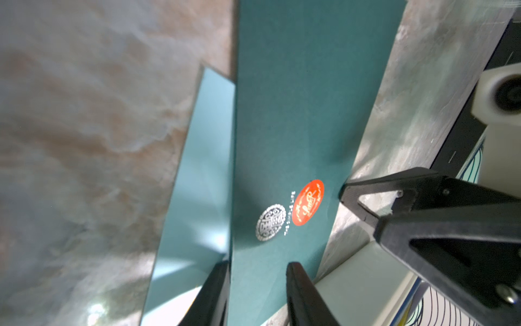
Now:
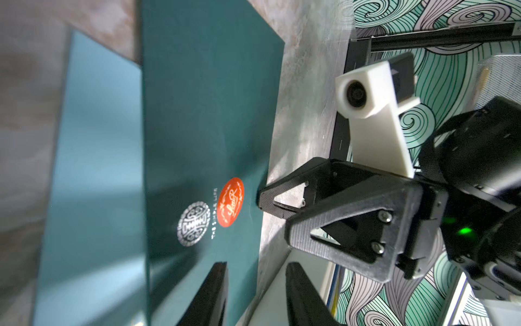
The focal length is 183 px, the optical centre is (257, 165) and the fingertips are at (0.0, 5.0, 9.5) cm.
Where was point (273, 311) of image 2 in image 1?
[334, 292]
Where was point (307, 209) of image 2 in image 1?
[408, 212]
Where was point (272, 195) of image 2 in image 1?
[359, 192]
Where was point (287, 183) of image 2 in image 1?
[379, 185]
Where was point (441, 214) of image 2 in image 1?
out of view
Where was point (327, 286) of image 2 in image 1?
[401, 296]
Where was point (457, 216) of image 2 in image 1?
out of view
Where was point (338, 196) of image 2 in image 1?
[458, 210]
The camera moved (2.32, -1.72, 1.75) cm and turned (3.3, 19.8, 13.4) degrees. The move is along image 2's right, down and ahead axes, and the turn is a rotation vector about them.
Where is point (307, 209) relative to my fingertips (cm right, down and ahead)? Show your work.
In image 1: (408, 212)
Lens distortion: small
Without the rotation = (408, 212) rotated by (-3.3, -19.8, -13.4) degrees = (330, 190)
Shift in x = 330 - 307 = 23 px
Pixels from centre = 330 - 257 = 73 px
Depth = (focal length · move right - pixels from centre · move ahead) / shift = (183 · 2.32 - 73 · 1.75) / 23 = (424.56 - 127.75) / 23 = 296.81 / 23 = 12.9 cm
Right of the camera ≈ 3.5 cm
Down from the camera ≈ 2.9 cm
Offset = (right, down, depth) - fingertips = (3.5, 2.9, 12.9) - (0.0, 5.0, 9.5) = (3.5, -2.1, 3.4) cm
Is that point where the fingertips would close? no
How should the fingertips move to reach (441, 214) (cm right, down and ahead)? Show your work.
In image 1: out of view, so can't triangulate
Estimated depth ≈ 13.0 cm
Right of the camera ≈ 13.2 cm
Down from the camera ≈ 3.2 cm
Offset = (right, down, depth) - fingertips = (13.2, 3.2, 13.0) - (0.0, 5.0, 9.5) = (13.2, -1.8, 3.5) cm
Is that point where the fingertips would close? no
